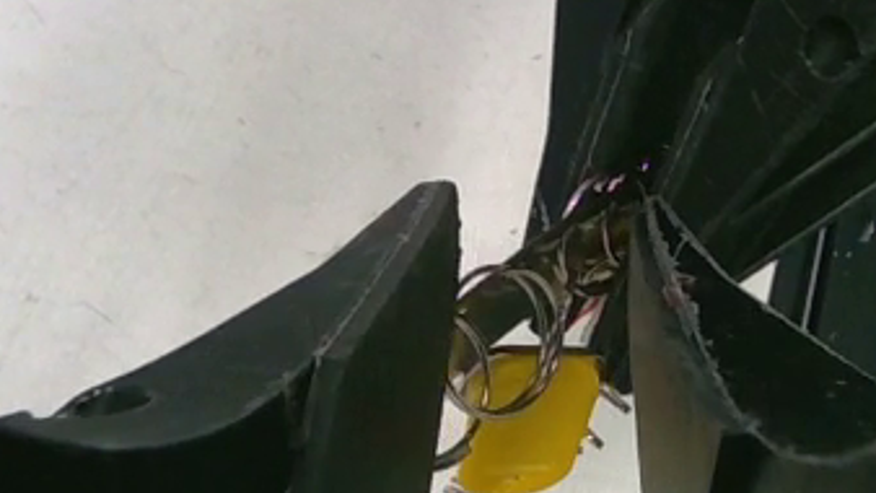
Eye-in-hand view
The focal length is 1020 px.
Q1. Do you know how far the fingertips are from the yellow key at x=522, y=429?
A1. It measures 1.9 in.

